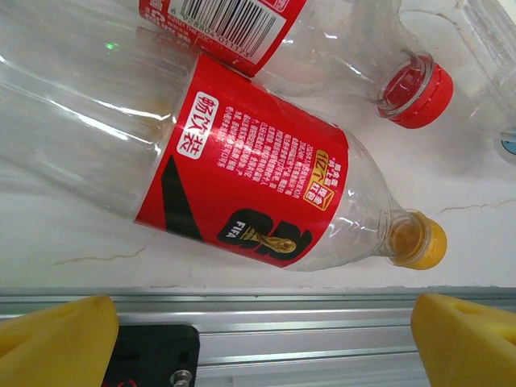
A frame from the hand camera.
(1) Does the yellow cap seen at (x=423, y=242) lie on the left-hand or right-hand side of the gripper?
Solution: Right
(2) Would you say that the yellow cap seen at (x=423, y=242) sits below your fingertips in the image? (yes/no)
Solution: No
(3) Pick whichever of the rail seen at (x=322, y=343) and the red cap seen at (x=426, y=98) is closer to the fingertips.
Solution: The red cap
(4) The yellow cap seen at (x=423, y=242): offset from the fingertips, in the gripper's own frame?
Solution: 8.4 cm right, 2.2 cm down, 6.8 cm forward
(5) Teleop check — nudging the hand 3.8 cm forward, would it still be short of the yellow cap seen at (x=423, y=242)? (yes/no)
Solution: Yes
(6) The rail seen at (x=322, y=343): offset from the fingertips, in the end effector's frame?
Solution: 4.5 cm right, 12.7 cm down, 9.2 cm forward
